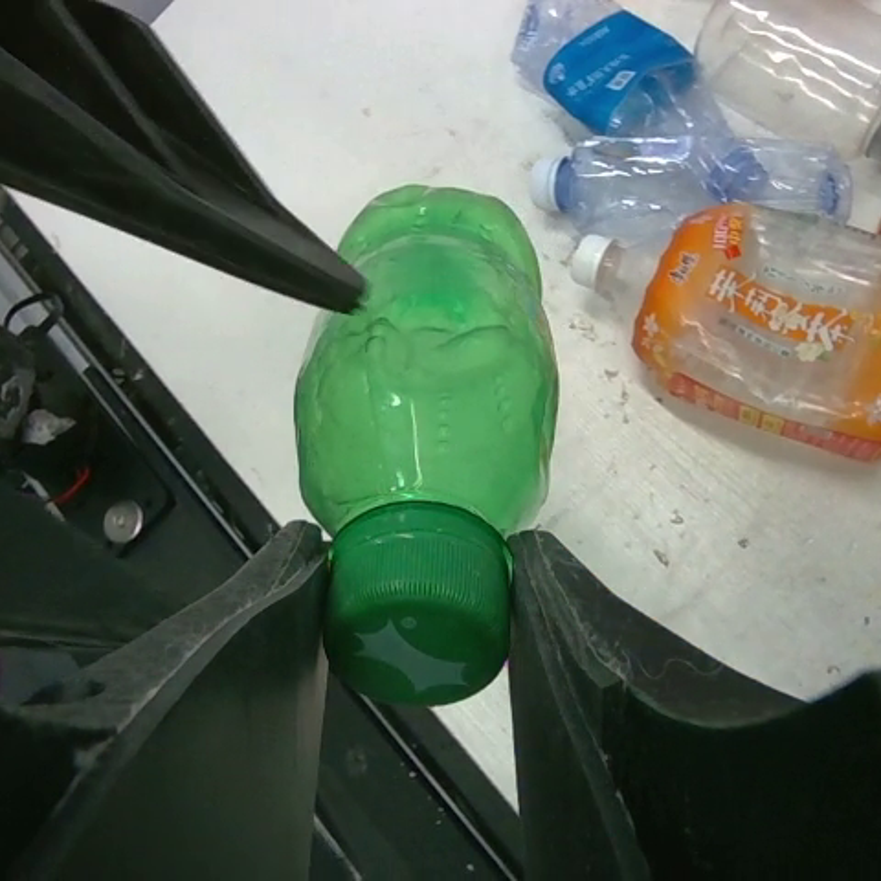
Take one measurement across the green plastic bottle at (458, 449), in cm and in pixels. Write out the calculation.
Real size ≈ 4.8 cm
Edge pixels: (297, 431), (547, 460)
Apparent size = √((547 - 297)² + (460 - 431)²) = 252 px
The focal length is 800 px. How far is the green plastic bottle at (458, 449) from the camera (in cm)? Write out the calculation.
Depth = focal length × real size / apparent size = 800 × 4.8 / 252 = 15.2 cm
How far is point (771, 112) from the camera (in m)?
0.477
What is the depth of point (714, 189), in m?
0.449
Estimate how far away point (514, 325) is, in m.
0.159
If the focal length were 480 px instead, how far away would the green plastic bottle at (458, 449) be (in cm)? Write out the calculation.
Depth = focal length × real size / apparent size = 480 × 4.8 / 252 = 9.1 cm
